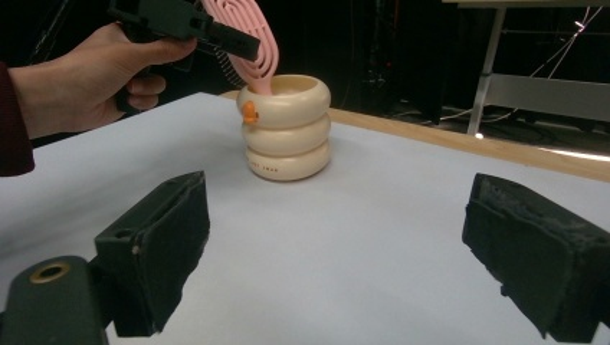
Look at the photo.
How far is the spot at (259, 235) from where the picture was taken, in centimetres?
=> roughly 28.3cm
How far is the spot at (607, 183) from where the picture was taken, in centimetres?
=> roughly 31.8cm
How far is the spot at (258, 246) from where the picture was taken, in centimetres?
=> roughly 27.1cm
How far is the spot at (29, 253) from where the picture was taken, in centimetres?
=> roughly 27.7cm
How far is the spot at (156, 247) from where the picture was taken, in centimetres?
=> roughly 6.5cm
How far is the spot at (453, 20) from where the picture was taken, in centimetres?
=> roughly 143.4cm
